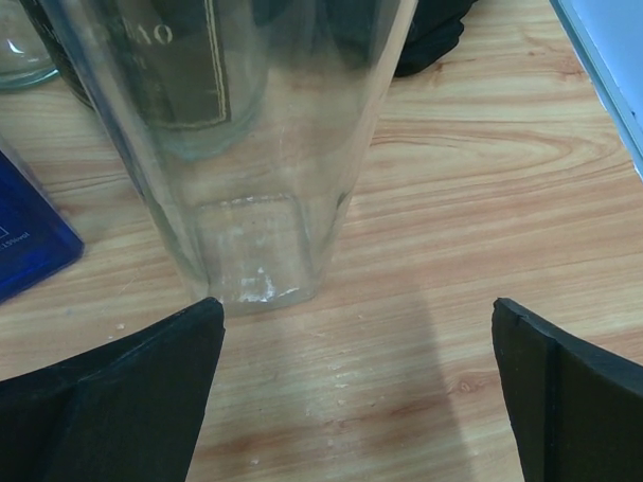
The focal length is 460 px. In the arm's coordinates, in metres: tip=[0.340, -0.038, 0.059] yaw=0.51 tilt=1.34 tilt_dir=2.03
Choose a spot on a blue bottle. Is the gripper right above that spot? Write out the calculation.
Blue bottle: pixel (3, 241)
Spot straight below the gripper: (339, 345)
Gap right in the image ≈ -0.113 m
Gap up in the image ≈ 0.019 m
Image right, in the arm's axes = (cos(yaw), sin(yaw)) = (cos(0.51), sin(0.51)) = (0.873, 0.488)
Image up, in the arm's axes = (-sin(yaw), cos(yaw)) = (-0.488, 0.873)
Move = gap right × image right + gap up × image up = -0.113 × (0.873, 0.488) + 0.019 × (-0.488, 0.873) = (-0.108, -0.039) m
Target = tip + move = (0.340, -0.038) + (-0.108, -0.039) = (0.232, -0.077) m
Distance to move = √((-0.108)² + (-0.039)²) = 0.115 m
Lined up (within 0.02 m)? 0.115 ≥ 0.02, so no
